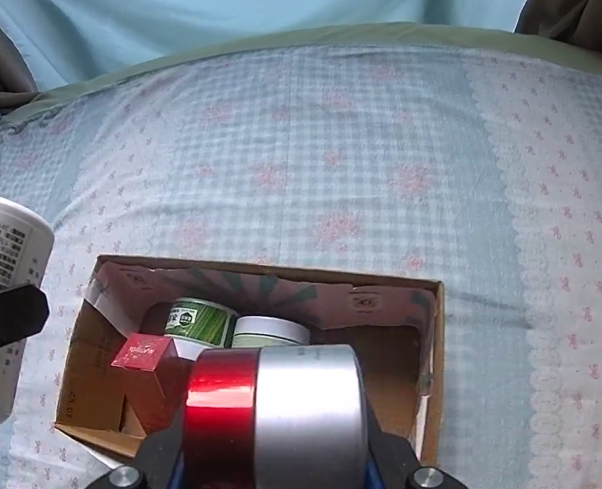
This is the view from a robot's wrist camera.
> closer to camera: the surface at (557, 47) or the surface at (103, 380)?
surface at (103, 380)
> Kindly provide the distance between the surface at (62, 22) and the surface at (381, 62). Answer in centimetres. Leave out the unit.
82.9
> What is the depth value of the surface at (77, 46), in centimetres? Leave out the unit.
85.8
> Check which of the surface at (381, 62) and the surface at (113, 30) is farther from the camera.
surface at (113, 30)
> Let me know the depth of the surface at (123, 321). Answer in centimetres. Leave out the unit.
37.0
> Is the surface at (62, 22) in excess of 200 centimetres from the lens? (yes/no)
no
